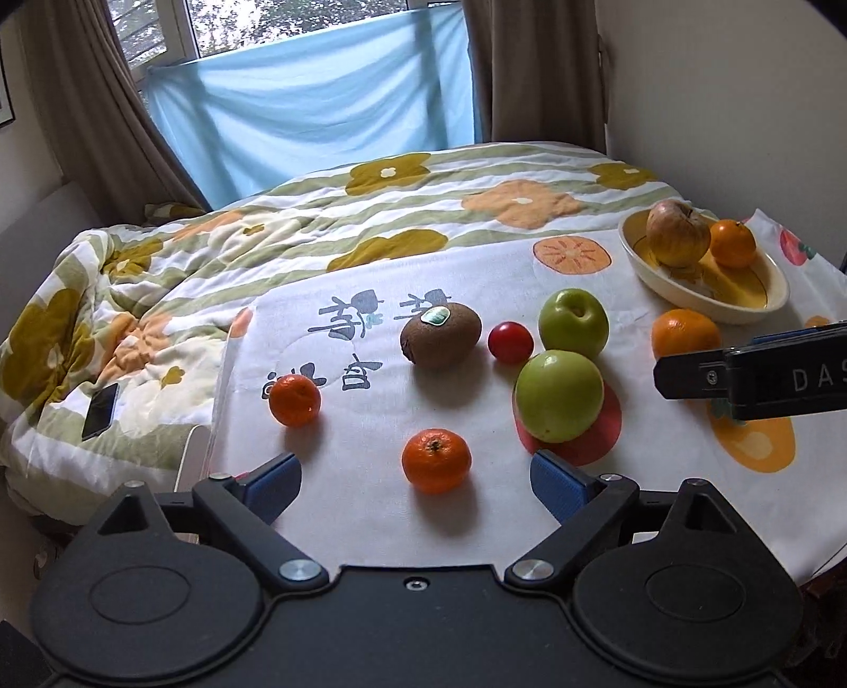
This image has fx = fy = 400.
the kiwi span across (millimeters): 43
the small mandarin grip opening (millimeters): 38
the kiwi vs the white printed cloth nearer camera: white printed cloth
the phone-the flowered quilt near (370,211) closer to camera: phone
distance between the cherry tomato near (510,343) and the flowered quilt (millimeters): 799
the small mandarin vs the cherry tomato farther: cherry tomato
